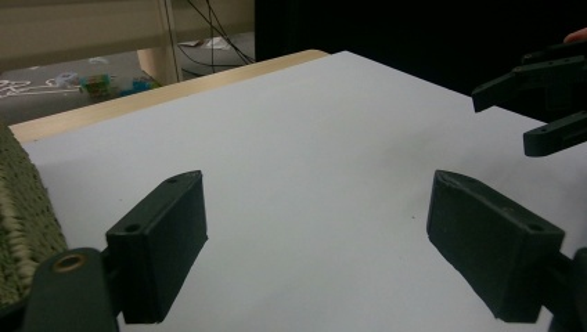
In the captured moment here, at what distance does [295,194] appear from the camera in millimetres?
323

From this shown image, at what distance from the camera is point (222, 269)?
0.25 meters

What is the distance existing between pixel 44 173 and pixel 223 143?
18.9 cm

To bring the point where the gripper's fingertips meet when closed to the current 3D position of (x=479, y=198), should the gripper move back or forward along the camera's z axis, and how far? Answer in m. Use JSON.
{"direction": "back", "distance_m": 0.035}

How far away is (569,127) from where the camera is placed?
21.5cm

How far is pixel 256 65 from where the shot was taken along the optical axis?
636 millimetres

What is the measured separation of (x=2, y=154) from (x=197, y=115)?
0.826 ft

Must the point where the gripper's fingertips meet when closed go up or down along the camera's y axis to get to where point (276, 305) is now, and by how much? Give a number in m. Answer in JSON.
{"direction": "down", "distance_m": 0.098}

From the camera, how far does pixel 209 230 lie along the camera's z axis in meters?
0.28

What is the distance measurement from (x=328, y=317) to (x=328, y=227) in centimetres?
8.7

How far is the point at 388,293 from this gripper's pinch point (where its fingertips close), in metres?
0.17

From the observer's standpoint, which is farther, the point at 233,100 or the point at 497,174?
the point at 233,100

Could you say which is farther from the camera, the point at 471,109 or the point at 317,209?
the point at 471,109

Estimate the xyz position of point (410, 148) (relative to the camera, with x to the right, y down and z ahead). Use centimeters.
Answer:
(16.0, -2.4, 41.2)

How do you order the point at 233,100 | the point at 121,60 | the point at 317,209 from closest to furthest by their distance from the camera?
the point at 317,209 < the point at 233,100 < the point at 121,60

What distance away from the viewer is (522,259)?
0.07 m

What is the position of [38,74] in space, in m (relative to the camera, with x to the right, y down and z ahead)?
(-1.634, -0.589, 1.904)

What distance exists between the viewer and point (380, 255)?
0.27m

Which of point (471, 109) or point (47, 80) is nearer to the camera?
point (471, 109)

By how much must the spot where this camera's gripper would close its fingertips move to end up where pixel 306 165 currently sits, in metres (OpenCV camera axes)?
(0.006, -0.008, 0.250)

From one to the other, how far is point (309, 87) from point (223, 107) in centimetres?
16.5

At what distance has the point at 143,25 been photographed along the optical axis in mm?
1420

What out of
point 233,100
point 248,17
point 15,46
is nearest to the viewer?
point 233,100

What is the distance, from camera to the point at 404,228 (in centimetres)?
29.8

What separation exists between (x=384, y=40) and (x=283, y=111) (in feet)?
2.49

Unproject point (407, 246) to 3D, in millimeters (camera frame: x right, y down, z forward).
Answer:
(107, 76, 281)

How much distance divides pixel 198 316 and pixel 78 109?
1.306 feet
